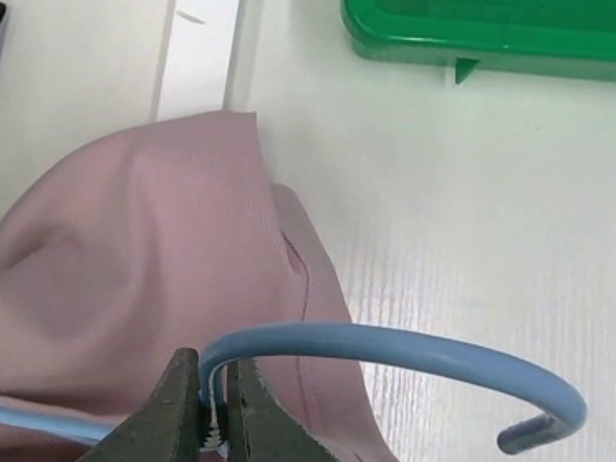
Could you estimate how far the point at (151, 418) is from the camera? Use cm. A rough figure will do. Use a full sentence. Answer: The point at (151, 418) appears at a camera distance of 10 centimetres.
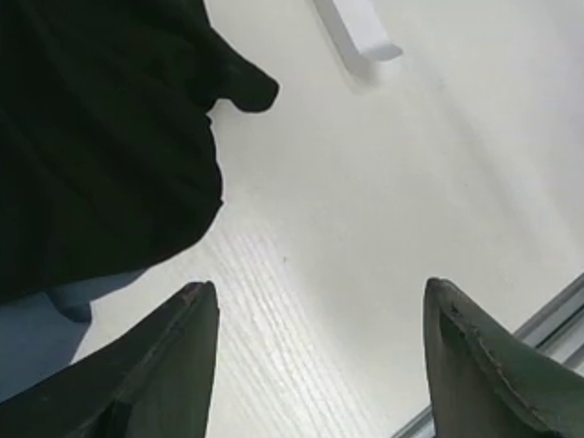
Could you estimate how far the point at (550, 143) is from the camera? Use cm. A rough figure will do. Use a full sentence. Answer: The point at (550, 143) appears at a camera distance of 54 centimetres.
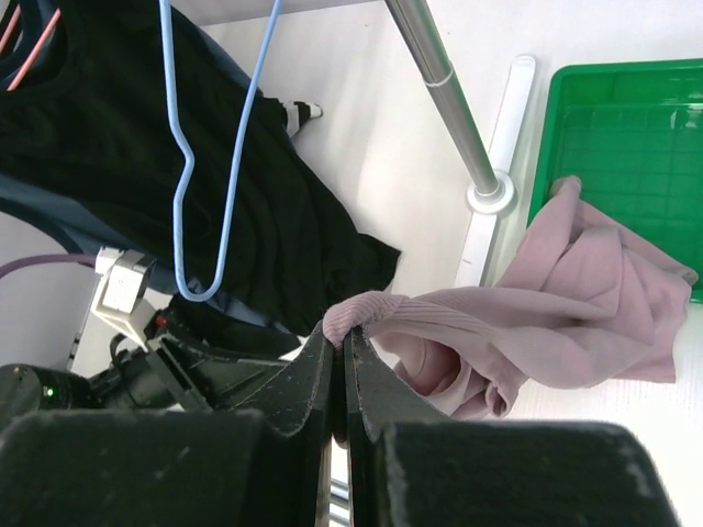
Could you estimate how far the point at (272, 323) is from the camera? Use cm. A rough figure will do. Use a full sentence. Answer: The point at (272, 323) appears at a camera distance of 61 centimetres.
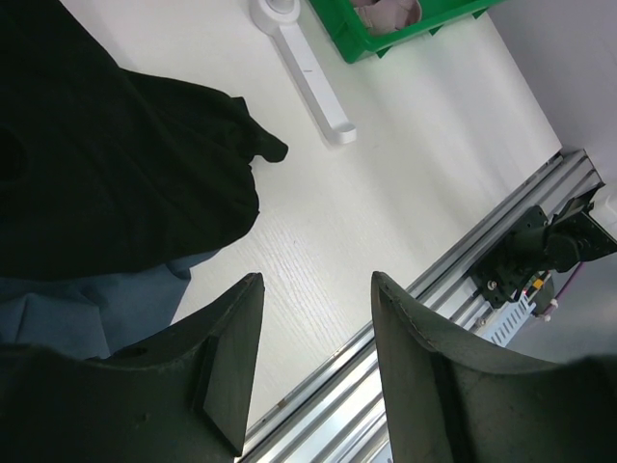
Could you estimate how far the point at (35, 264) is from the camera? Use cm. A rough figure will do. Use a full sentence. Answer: The point at (35, 264) appears at a camera distance of 23 centimetres.
